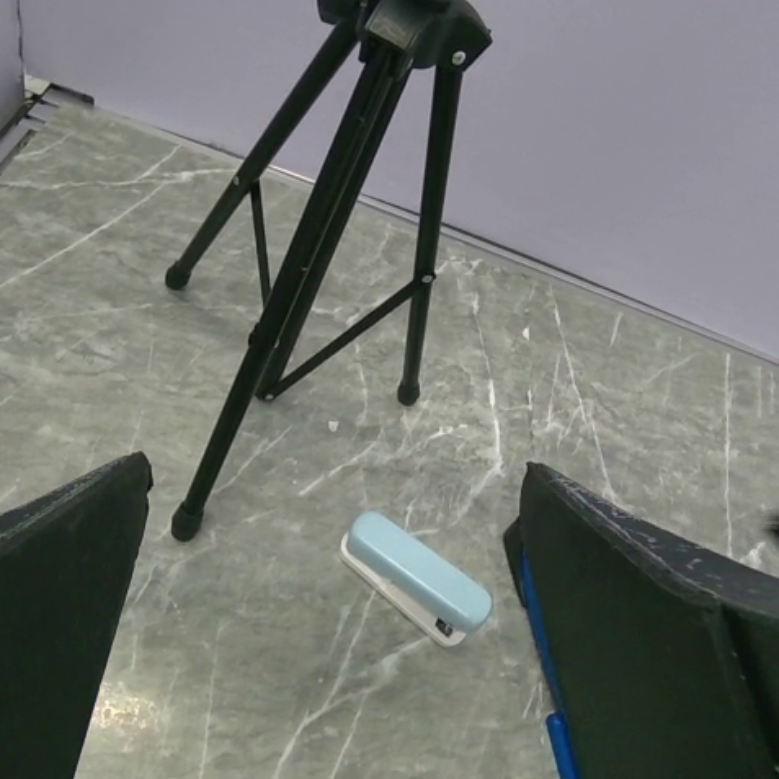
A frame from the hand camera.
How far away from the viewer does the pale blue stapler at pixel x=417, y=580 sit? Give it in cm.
41
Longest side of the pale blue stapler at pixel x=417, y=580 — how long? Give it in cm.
10
